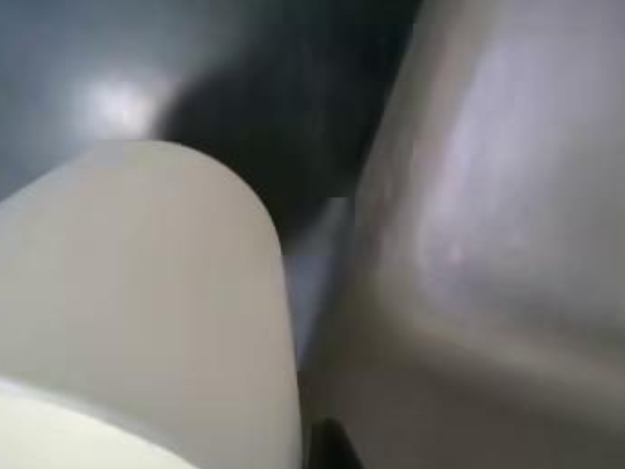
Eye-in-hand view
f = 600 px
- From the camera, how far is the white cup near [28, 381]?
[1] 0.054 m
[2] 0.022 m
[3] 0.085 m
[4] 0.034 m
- 1
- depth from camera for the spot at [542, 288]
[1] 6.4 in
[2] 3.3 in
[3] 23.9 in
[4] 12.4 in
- 1
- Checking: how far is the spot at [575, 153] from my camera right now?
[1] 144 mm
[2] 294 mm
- 1
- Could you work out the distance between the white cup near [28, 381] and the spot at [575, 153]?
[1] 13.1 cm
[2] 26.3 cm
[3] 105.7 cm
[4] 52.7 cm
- 1
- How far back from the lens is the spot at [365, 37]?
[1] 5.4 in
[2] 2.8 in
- 1
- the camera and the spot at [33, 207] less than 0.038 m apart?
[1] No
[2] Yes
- 1
